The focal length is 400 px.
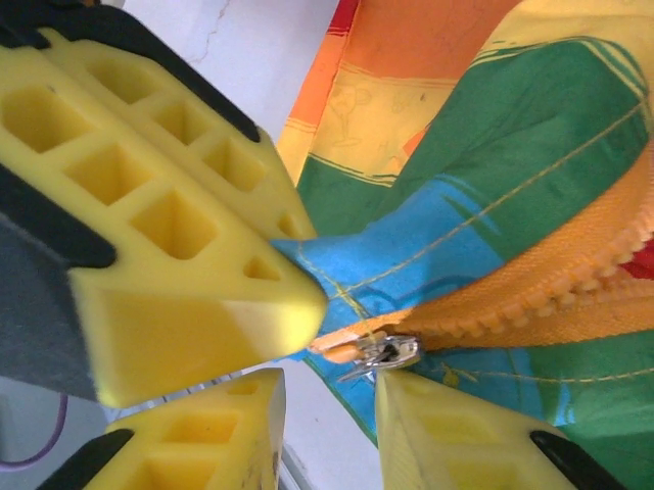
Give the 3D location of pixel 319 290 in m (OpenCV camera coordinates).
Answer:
(-0.001, 0.008, 0.069)

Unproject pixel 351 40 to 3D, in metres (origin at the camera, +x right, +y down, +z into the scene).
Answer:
(0.015, -0.121, 0.235)

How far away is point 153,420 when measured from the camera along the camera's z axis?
0.067 meters

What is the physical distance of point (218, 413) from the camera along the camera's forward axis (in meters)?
0.071

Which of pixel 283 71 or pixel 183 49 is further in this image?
pixel 183 49

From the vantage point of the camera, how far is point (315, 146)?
24.2 cm

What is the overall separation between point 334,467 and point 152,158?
213mm

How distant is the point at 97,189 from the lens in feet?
0.198

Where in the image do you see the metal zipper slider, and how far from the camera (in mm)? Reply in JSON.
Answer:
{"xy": [386, 352], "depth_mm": 79}

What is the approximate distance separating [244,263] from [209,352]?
0.016 meters

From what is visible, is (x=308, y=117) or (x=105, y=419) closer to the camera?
(x=308, y=117)

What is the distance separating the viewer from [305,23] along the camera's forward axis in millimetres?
277

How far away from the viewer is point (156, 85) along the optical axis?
0.077 metres

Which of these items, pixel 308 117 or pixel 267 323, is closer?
pixel 267 323

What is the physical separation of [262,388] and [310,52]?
249 millimetres

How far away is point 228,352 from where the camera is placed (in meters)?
0.067

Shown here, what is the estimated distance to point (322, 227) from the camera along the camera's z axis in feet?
0.739

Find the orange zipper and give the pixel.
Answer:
(553,291)

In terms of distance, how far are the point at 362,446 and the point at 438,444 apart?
17.2cm
